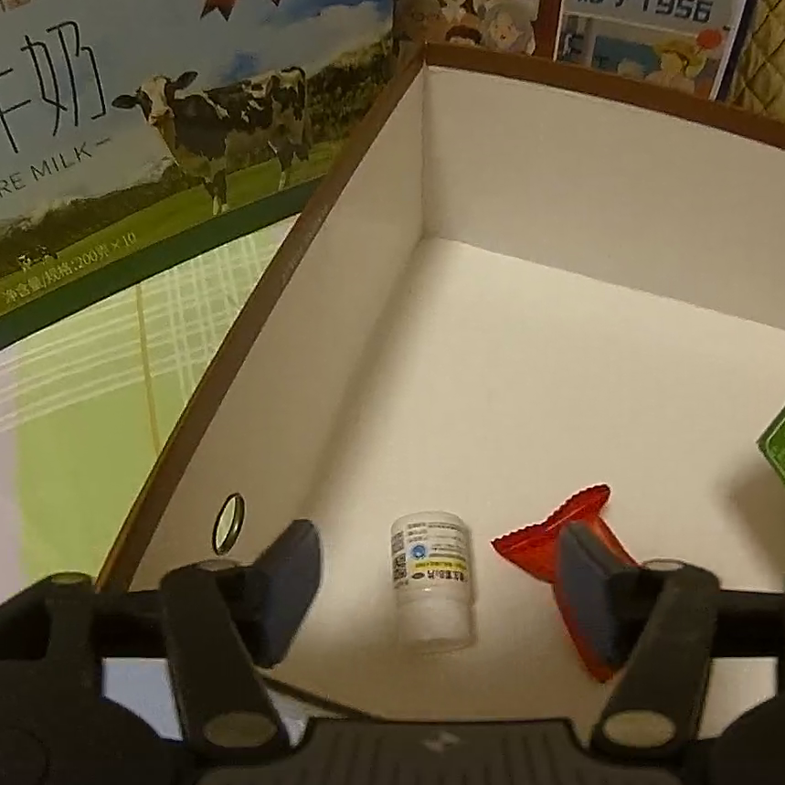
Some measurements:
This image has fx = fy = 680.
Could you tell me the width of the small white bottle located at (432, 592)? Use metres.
0.029 m
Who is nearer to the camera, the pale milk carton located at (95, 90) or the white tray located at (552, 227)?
The pale milk carton
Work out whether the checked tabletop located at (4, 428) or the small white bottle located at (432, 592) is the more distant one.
The checked tabletop
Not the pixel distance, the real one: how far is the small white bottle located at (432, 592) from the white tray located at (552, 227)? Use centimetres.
18.7 cm
